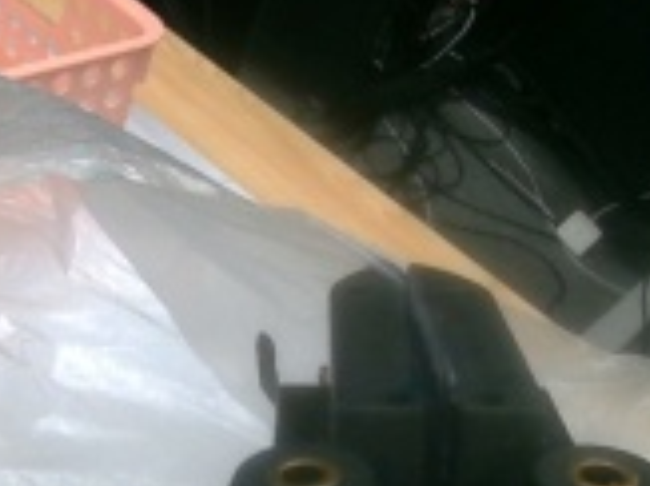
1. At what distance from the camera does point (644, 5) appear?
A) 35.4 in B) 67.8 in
B) 67.8 in
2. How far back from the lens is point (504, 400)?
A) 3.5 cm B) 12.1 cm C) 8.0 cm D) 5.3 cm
C) 8.0 cm
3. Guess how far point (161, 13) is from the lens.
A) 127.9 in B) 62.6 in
B) 62.6 in
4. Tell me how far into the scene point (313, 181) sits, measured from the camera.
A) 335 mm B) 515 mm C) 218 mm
B) 515 mm
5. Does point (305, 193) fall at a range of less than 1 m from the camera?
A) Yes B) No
A) Yes
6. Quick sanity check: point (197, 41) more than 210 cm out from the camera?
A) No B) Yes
A) No
